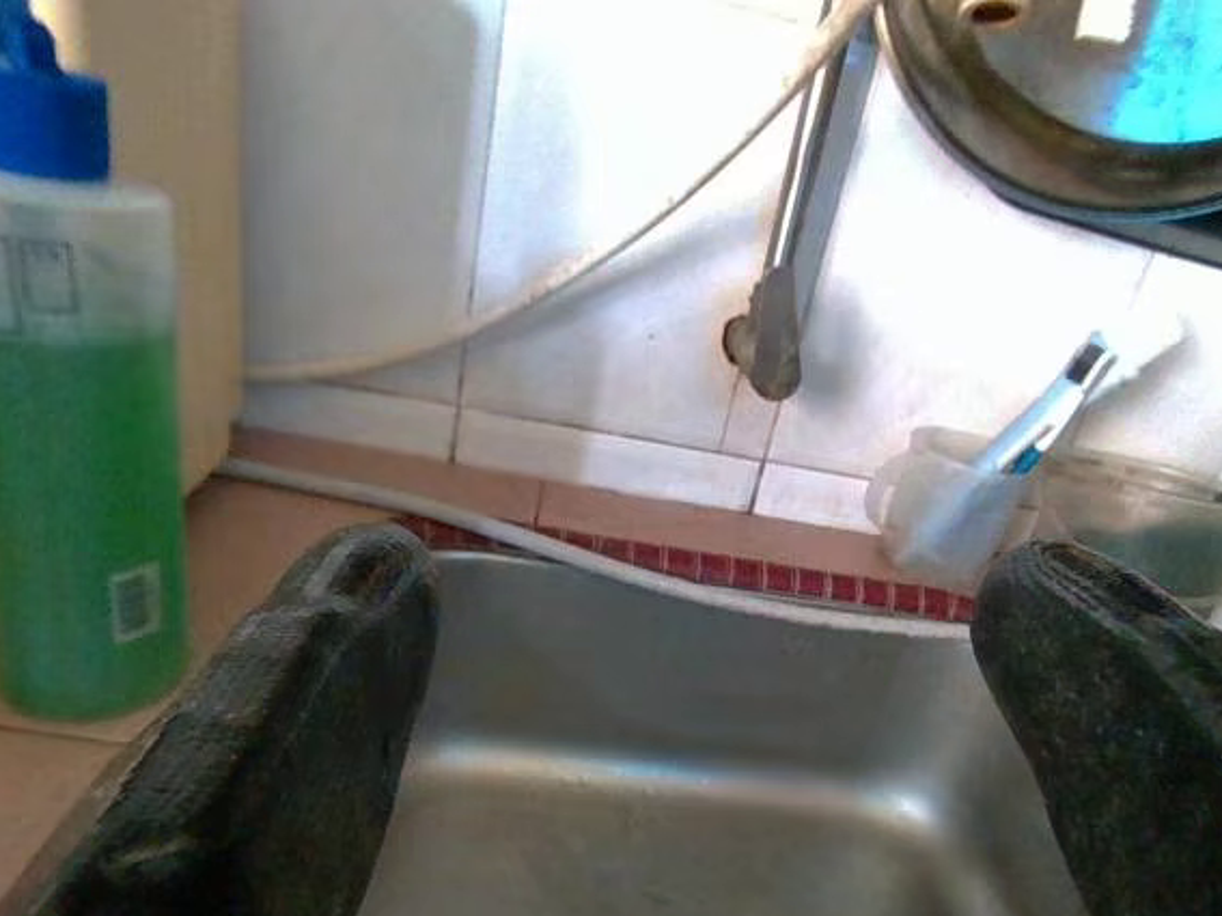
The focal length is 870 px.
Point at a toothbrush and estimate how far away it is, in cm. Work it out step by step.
Position in the image: (1026, 436)
Opposite edges: (996, 470), (1111, 348)
Size in pixels = sqrt((1111 - 996)**2 + (470 - 348)**2) = 168 px
Actual size ~ 8.8 cm
Depth = focal length * actual size / size in pixels = 870 * 8.8 / 168 = 45.6 cm
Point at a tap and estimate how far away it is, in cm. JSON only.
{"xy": [783, 259], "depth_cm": 45.7}
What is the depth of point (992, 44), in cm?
39.7
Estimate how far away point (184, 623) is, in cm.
30.8
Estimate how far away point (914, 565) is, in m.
0.52
